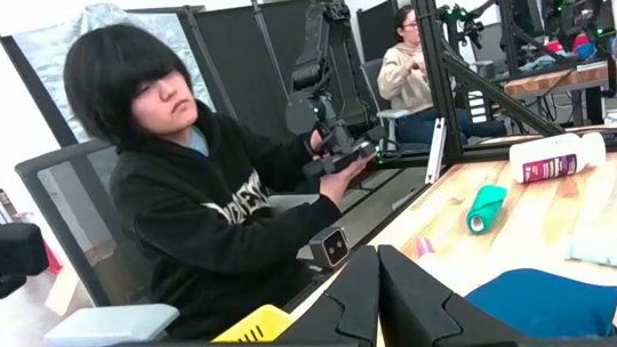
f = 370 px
Input: From where this photo was taken, how far away is the yellow basket? Reply in plain English.
Output: The camera is separated from the yellow basket by 36.6 centimetres.
Input: I'd like to know the width of the bottle located at (551, 158). Reply in plain English.
Output: The physical width of the bottle located at (551, 158) comes out to 6.7 centimetres.
Input: How much distance separates the camera from the cap located at (594, 146)? Reply in plain English.
Output: The cap located at (594, 146) has a depth from the camera of 57.8 centimetres.
Input: Find the depth of the bottle located at (551, 158). Reply in plain English.
Output: The estimated depth of the bottle located at (551, 158) from the camera is 58.9 centimetres.
